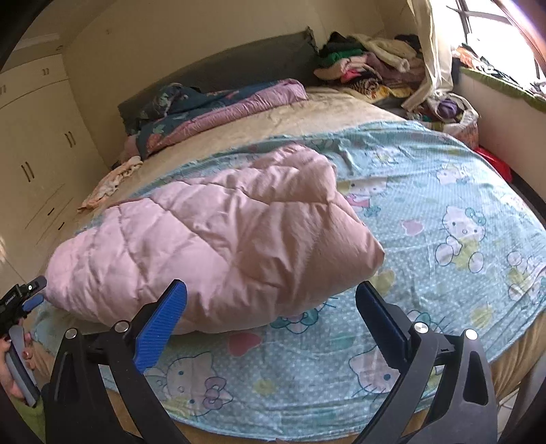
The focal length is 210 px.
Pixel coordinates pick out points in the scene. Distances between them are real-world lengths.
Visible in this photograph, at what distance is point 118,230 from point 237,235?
0.203 metres

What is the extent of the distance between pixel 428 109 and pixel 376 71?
494mm

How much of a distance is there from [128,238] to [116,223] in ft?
0.269

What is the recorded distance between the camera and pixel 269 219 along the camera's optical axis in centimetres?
18.0

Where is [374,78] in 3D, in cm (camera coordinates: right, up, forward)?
(78.3, 110.0, 116.5)

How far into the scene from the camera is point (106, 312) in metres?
0.178

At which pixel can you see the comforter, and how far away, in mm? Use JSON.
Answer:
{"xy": [212, 246], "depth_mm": 196}

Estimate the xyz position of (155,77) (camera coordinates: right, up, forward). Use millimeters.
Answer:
(-1275, 1599, 1606)

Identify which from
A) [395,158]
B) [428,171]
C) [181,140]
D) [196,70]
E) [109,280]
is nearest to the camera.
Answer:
[109,280]

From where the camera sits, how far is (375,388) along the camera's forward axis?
12.7cm

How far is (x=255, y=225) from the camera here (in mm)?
201

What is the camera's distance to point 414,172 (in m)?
0.332

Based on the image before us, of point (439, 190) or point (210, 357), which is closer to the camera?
point (210, 357)

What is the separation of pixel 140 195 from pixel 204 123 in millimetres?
749

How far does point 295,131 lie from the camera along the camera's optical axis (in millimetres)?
687

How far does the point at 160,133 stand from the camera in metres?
1.175

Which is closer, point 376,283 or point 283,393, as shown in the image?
point 283,393

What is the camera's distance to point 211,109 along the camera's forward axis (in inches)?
46.31
